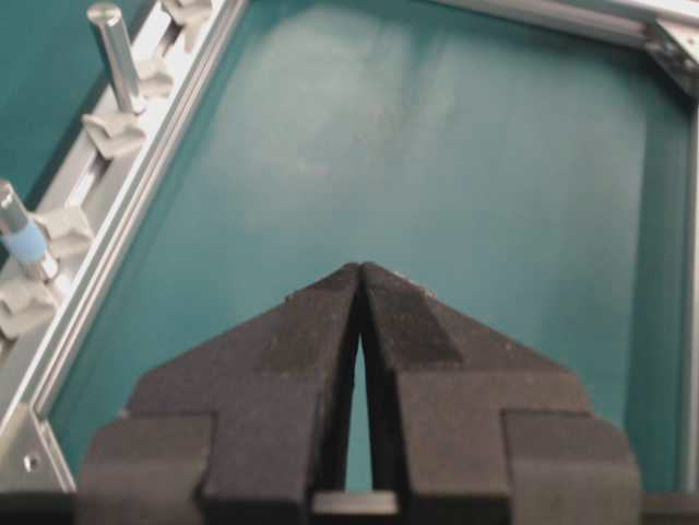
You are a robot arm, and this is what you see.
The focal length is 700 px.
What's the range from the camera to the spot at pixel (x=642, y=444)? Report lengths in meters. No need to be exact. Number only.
0.27
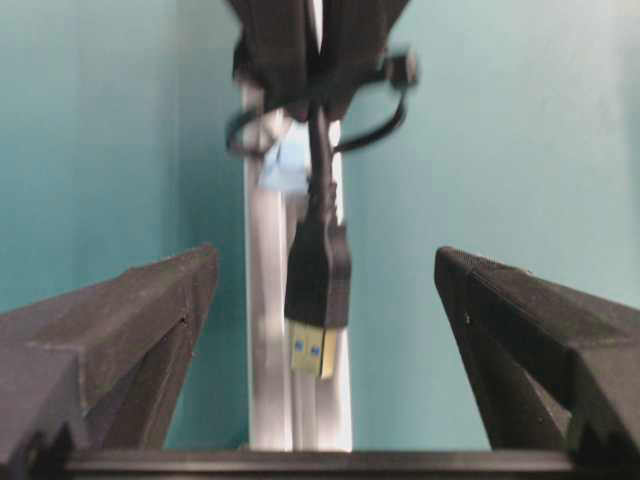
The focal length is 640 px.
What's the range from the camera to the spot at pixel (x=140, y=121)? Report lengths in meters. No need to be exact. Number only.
0.22
